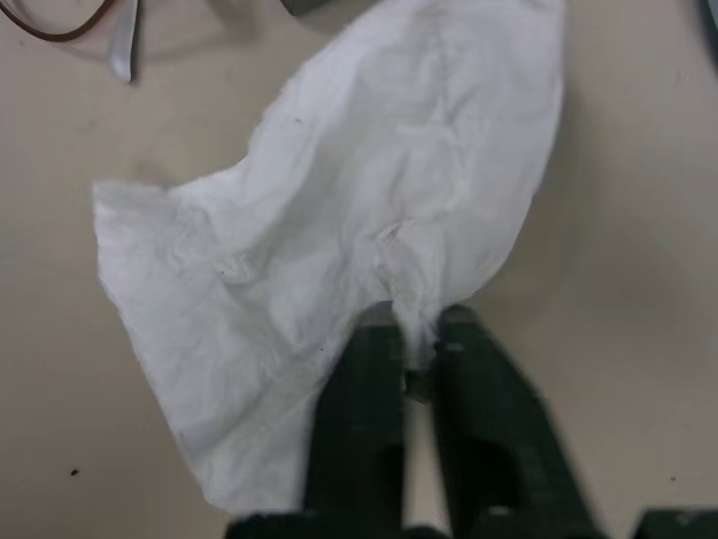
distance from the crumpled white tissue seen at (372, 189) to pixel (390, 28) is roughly 3.6 cm
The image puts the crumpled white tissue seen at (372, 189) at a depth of 10.2 cm.
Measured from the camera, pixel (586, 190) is 11.3 cm away.
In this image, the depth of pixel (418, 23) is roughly 10.0 cm.
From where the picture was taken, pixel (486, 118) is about 10.0 cm away.
